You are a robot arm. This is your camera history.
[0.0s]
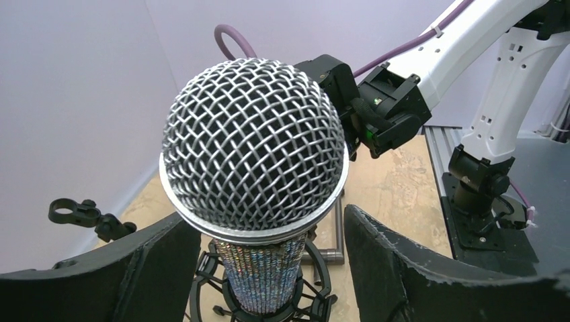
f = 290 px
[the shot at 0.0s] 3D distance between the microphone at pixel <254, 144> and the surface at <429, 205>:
606 mm.
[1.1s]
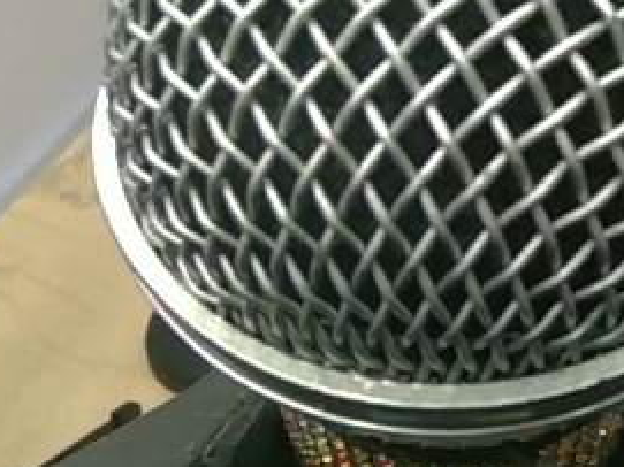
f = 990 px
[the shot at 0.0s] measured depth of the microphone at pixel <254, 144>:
73 mm.
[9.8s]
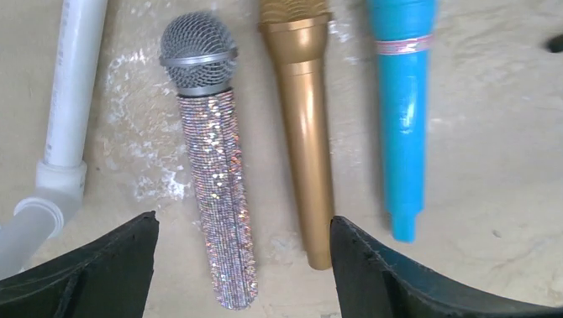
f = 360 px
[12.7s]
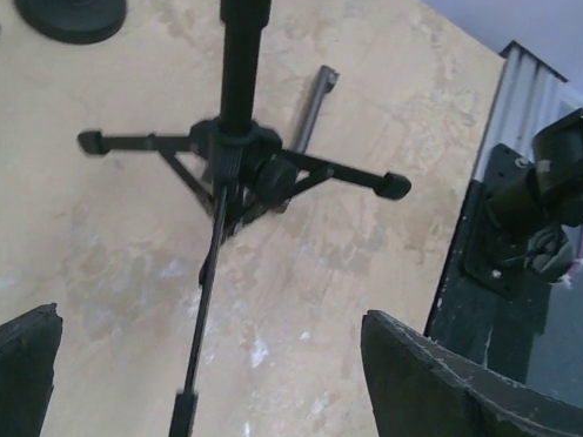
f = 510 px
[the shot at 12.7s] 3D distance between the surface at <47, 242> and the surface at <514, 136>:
577 mm.
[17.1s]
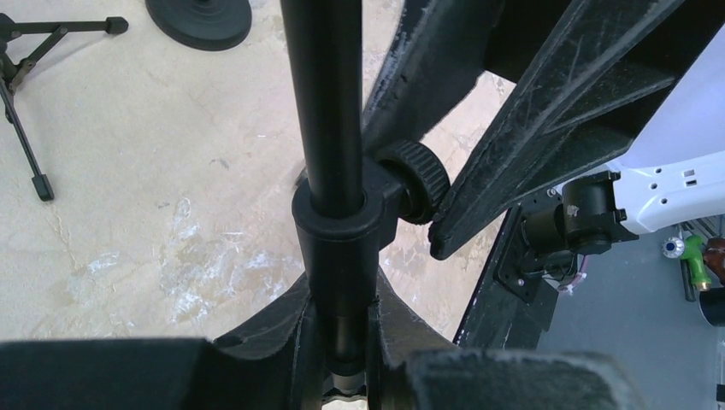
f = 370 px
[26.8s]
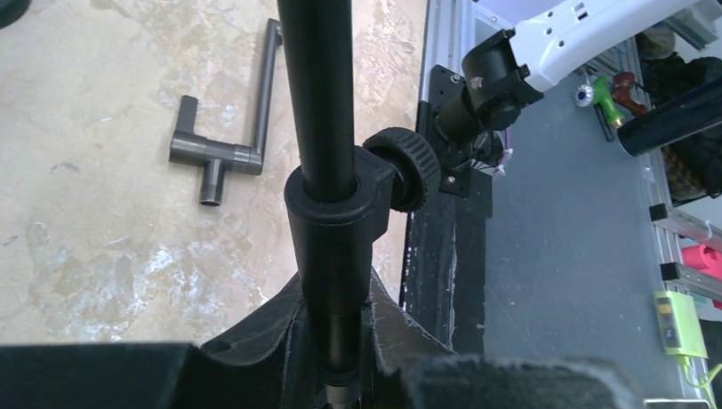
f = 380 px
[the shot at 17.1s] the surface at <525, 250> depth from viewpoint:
519 mm.
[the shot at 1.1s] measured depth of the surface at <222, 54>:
73 mm.
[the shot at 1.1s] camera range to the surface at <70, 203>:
789 mm.
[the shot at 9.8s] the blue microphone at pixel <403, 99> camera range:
255 mm.
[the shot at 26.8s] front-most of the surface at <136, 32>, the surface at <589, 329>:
The surface at <136, 32>.
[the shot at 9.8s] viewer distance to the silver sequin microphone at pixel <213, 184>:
254 mm.
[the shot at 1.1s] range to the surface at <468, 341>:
73 mm.
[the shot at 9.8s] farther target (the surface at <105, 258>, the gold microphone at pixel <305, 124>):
The gold microphone at pixel <305, 124>.
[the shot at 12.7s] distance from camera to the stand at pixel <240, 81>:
201 mm.
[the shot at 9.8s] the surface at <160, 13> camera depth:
248 mm.
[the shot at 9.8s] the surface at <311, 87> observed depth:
242 mm.
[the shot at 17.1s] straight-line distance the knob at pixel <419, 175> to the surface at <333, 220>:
25 mm.
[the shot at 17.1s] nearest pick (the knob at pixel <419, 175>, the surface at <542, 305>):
The knob at pixel <419, 175>.
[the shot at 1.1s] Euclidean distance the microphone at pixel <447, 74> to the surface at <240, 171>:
17 mm.
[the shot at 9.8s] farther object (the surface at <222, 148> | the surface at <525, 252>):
The surface at <525, 252>.
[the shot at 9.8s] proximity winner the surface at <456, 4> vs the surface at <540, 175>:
The surface at <456, 4>.
